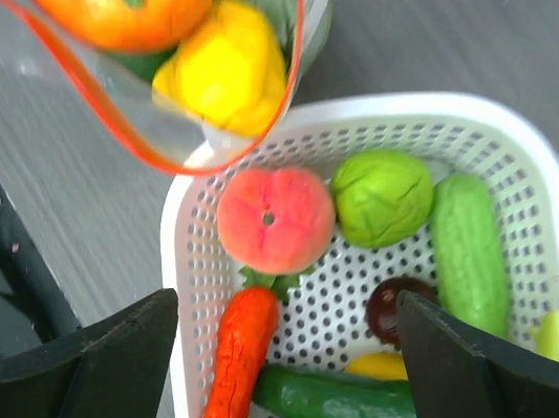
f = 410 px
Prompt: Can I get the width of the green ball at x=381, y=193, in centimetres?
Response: 6.3 centimetres

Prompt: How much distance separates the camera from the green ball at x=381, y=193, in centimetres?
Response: 25.3 centimetres

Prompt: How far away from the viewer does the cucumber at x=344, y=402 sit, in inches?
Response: 9.9 inches

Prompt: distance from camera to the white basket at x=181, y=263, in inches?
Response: 10.3 inches

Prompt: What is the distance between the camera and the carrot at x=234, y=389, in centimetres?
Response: 26.8 centimetres

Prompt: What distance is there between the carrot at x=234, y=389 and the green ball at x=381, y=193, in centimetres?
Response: 15.7 centimetres

